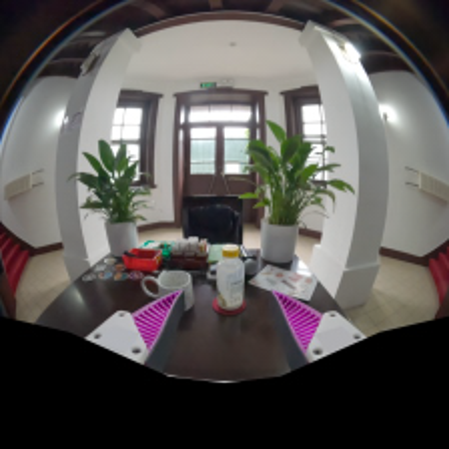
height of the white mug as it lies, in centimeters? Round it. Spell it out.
eight centimetres
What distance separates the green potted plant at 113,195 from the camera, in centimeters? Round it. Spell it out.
fifty-nine centimetres
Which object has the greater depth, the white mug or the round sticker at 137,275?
the round sticker
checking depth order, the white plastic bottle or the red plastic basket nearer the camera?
the white plastic bottle
